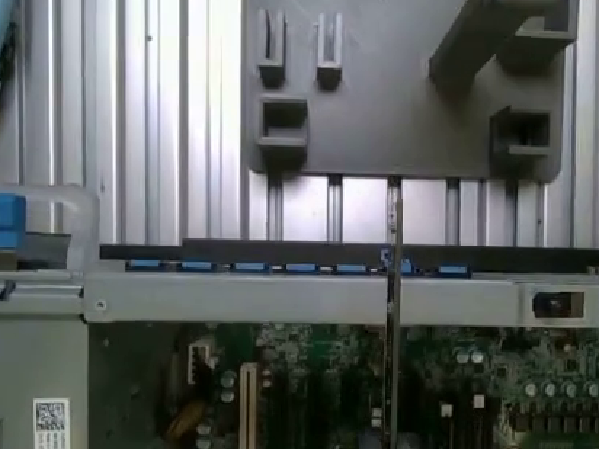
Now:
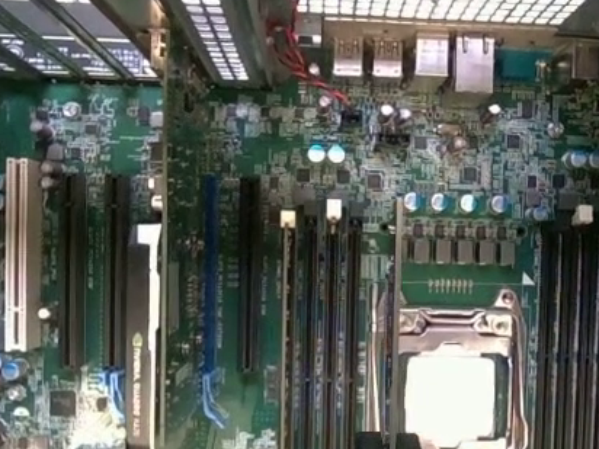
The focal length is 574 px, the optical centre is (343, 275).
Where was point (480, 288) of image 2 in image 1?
[578, 448]
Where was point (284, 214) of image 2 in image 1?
[443, 407]
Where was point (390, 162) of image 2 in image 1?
[513, 356]
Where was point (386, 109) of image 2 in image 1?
hidden
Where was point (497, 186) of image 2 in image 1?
[591, 373]
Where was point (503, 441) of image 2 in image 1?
out of view
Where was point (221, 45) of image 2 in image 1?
hidden
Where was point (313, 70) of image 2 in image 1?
hidden
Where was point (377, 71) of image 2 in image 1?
hidden
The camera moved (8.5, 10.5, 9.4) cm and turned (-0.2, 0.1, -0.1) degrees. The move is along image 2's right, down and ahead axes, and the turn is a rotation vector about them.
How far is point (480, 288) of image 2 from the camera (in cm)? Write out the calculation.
In image 1: (578, 448)
Lens distortion: small
Without the rotation = (578, 448) rotated by (0.2, -0.1, 0.1) degrees = (576, 446)
Disparity in y = 446 − 288 = 158 px
Pixels from centre = 446 − 275 = 171 px
Depth = (focal length × move down − pixels from centre × move ahead) ÷ disparity = (574 × 10.5 − 171 × 9.4) ÷ 158 = (6027 − 1607.4) ÷ 158 = 4419.6 ÷ 158 = 28.0 cm
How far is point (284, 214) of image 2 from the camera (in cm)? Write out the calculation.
In image 1: (443, 407)
Lens distortion: small
Without the rotation = (443, 407) rotated by (0.2, -0.1, 0.1) degrees = (442, 405)
Disparity in y = 405 − 214 = 191 px
Pixels from centre = 405 − 275 = 130 px
Depth = (focal length × move down − pixels from centre × move ahead) ÷ disparity = (574 × 10.5 − 130 × 9.4) ÷ 191 = (6027 − 1222) ÷ 191 = 4805 ÷ 191 = 25.2 cm
